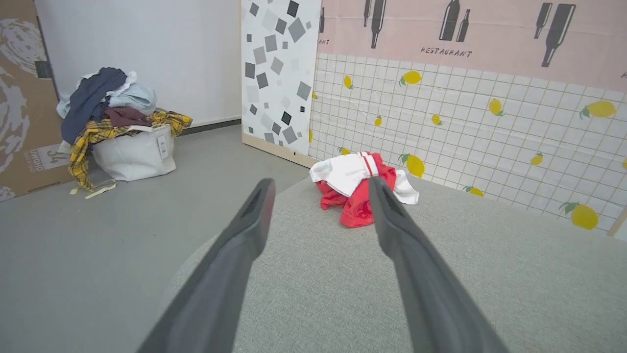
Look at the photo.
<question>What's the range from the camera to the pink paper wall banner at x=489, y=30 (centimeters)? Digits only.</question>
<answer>77.6</answer>
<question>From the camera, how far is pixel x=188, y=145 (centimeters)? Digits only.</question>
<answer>159.0</answer>
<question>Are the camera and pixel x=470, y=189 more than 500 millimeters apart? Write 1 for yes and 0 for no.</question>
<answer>1</answer>
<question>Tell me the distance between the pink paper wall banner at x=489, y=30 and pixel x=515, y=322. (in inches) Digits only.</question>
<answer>35.7</answer>
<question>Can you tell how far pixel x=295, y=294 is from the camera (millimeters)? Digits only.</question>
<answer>270</answer>
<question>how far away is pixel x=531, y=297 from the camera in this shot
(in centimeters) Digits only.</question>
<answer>26.6</answer>
